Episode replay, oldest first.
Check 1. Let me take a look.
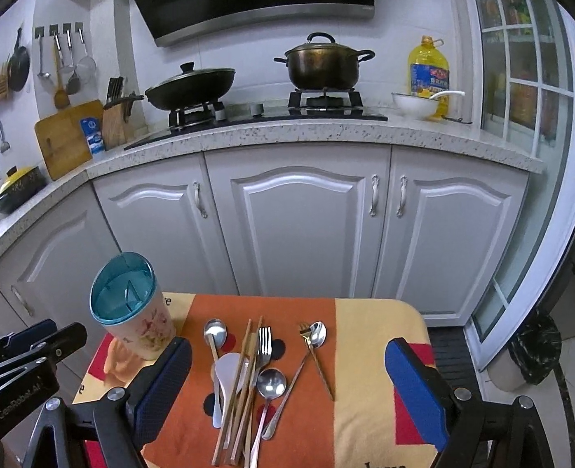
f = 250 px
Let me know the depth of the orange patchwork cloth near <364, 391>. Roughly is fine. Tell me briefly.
11 inches, roughly.
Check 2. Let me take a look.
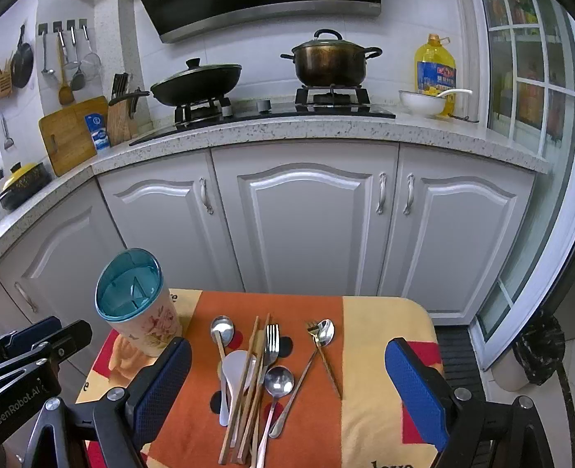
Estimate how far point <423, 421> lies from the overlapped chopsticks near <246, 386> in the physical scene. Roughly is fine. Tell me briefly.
approx 11 inches
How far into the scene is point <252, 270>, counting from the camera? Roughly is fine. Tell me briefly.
31 inches from the camera.
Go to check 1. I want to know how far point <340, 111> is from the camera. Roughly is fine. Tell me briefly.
26 inches or so.
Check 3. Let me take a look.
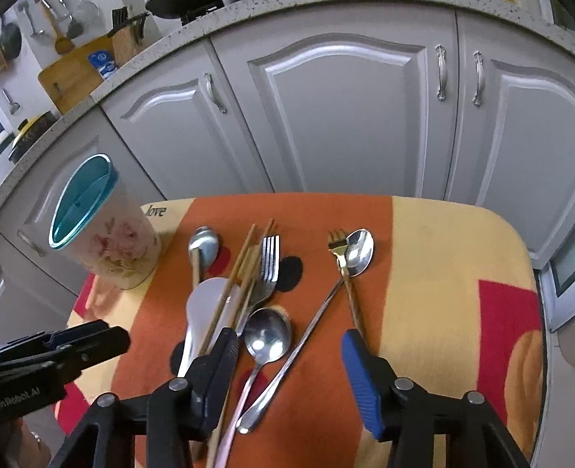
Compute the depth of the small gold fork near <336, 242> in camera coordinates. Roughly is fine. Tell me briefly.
9 inches, roughly.
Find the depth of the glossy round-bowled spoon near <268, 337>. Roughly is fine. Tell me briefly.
7 inches from the camera.
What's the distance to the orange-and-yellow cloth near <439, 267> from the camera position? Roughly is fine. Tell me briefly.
Depth: 8 inches.
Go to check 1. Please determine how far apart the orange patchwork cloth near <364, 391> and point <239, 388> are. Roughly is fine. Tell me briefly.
I get 7 inches.
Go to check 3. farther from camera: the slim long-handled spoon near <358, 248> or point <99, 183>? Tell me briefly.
Point <99, 183>, by depth.
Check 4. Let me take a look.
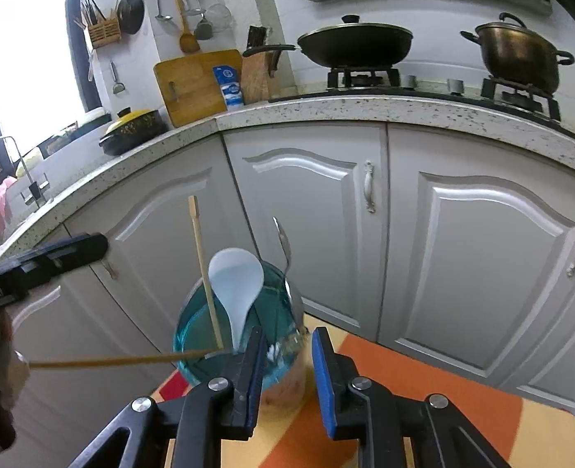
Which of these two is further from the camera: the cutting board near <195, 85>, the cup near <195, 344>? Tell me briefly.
That would be the cutting board.
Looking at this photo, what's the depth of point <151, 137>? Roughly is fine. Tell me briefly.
Depth: 31 inches.
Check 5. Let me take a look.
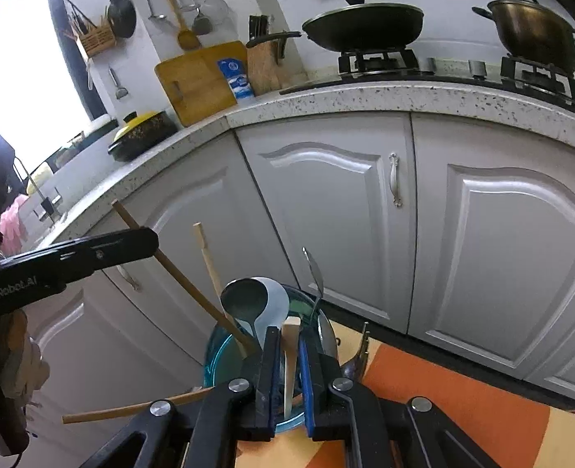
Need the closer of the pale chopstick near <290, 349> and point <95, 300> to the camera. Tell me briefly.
The pale chopstick near <290, 349>, I think.
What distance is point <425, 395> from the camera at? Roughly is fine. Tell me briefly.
8 inches, roughly.
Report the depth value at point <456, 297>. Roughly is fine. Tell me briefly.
Around 19 inches.
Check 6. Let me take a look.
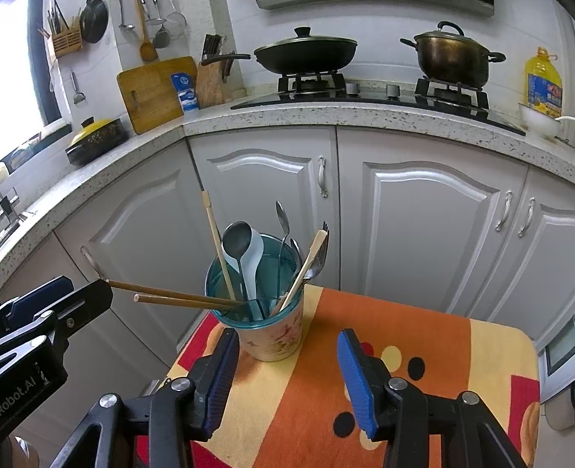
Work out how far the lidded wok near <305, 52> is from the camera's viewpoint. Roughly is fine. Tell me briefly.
Roughly 23 inches from the viewpoint.
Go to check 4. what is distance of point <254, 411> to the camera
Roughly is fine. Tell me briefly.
It's 3 inches away.
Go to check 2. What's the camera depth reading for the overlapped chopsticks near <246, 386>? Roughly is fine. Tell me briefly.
The depth is 11 inches.
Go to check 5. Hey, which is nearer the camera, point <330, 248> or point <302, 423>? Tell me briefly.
Point <302, 423> is the nearer one.
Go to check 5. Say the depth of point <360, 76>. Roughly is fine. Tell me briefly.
Somewhere near 18 inches.
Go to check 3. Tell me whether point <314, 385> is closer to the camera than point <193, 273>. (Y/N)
Y.
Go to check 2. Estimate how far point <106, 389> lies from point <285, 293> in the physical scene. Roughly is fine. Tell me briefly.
Estimated: 25 inches.
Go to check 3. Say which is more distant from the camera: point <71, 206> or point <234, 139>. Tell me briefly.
It would be point <234, 139>.
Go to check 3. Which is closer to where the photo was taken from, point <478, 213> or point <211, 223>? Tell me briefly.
Point <478, 213>, I think.
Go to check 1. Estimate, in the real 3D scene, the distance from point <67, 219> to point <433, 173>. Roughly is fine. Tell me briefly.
Roughly 40 inches in a straight line.
